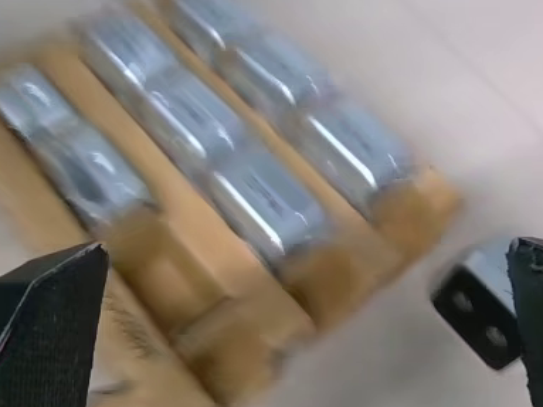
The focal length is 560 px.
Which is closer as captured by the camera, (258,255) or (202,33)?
(258,255)

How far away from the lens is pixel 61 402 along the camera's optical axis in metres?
0.075

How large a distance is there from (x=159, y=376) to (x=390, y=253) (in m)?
0.098

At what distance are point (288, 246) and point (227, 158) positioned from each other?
4.5cm

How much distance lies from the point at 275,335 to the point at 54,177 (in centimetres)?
10.9

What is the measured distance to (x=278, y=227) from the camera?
210 mm

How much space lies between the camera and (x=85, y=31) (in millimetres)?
259

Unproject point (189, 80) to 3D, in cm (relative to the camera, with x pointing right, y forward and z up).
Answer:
(-3.6, 24.8, 5.4)

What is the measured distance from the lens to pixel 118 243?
0.210 meters

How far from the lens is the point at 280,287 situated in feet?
0.676

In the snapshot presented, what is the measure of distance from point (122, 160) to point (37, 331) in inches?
6.32

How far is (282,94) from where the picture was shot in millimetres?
251

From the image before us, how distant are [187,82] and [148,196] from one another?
0.059 metres

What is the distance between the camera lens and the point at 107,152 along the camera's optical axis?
225 mm

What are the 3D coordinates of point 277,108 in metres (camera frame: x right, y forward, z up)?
(0.002, 0.248, 0.041)

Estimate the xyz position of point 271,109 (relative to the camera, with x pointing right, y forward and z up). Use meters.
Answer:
(0.000, 0.249, 0.041)

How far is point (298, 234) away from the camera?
209 millimetres

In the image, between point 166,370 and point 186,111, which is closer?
point 166,370

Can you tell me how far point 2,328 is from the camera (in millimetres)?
64
